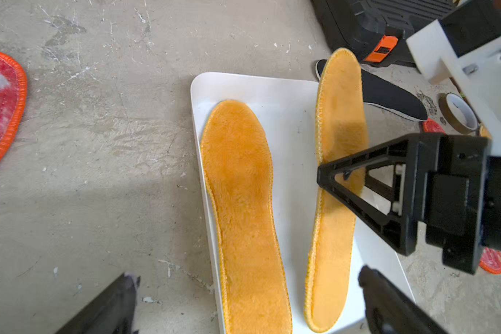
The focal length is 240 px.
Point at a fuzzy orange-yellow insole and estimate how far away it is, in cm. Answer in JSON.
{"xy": [235, 155], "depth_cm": 25.5}
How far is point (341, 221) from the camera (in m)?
0.212
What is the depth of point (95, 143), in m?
0.224
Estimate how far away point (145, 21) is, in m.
0.309
